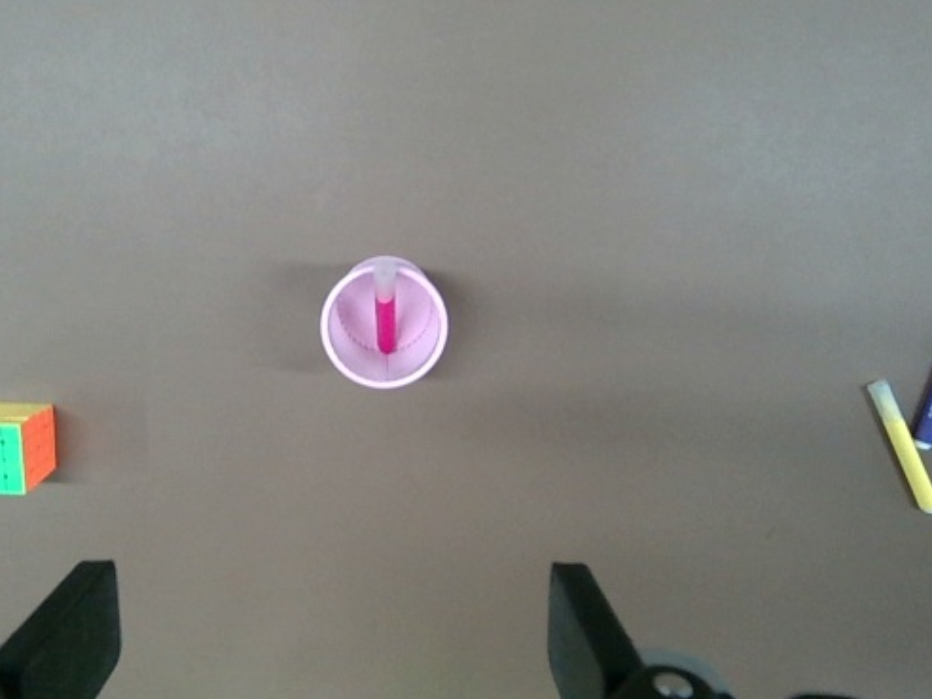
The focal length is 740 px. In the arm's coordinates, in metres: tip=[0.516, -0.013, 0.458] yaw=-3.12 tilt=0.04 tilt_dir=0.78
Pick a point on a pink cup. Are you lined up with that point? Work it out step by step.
Pink cup: at (358, 360)
Going straight down, the gripper lands at: (385, 345)
Offset right in the image ≈ -0.019 m
Offset up in the image ≈ -0.009 m
Image right, in the arm's axes = (cos(yaw), sin(yaw)) = (cos(-3.12), sin(-3.12)) = (-1.000, -0.022)
Image up, in the arm's axes = (-sin(yaw), cos(yaw)) = (0.022, -1.000)
Move = offset right × image right + offset up × image up = -0.019 × (-1.000, -0.022) + (-0.009) × (0.022, -1.000) = (0.019, 0.009) m
Goal = tip + move = (0.516, -0.013) + (0.019, 0.009) = (0.535, -0.004) m
Length of the move = √(0.019² + 0.009²) = 0.021 m
Lined up (within 0.02 m)? 0.021 ≥ 0.02, so no
